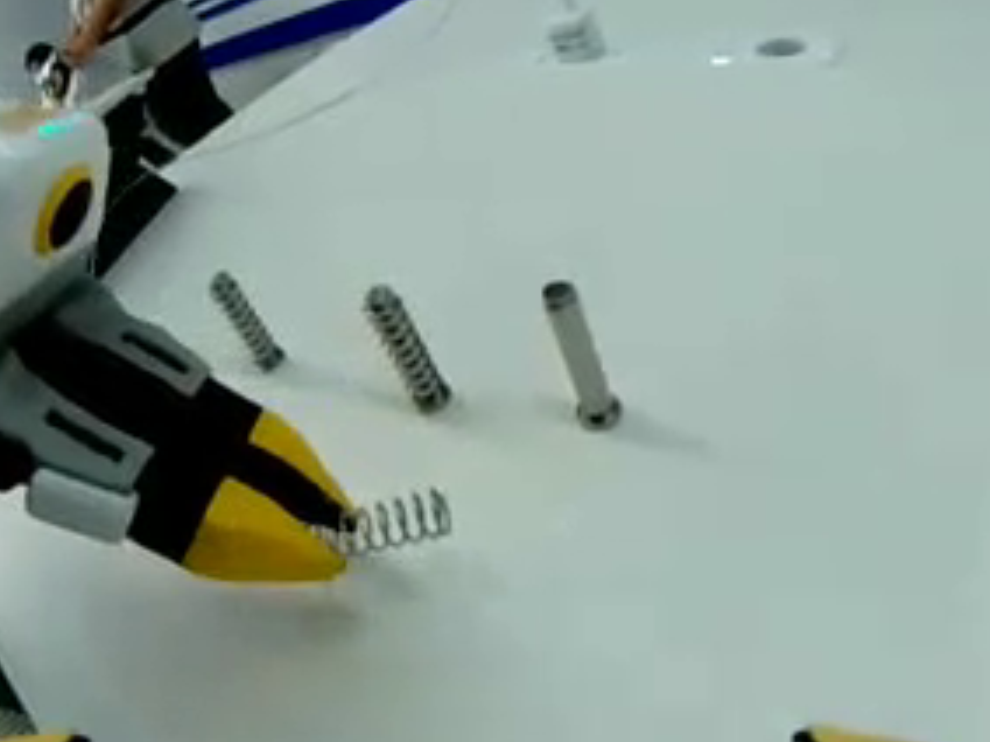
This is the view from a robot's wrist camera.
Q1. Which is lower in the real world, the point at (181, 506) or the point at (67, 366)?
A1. the point at (181, 506)

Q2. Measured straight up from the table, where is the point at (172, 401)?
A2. 3.2 in

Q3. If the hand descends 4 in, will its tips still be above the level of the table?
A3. no

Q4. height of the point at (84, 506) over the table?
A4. 3.6 in

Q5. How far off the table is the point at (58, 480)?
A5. 4.0 in

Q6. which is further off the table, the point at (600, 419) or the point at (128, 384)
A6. the point at (128, 384)

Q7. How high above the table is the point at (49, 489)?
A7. 4.0 in

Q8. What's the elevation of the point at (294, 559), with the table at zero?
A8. 1.6 in

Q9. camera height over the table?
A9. 7.6 in

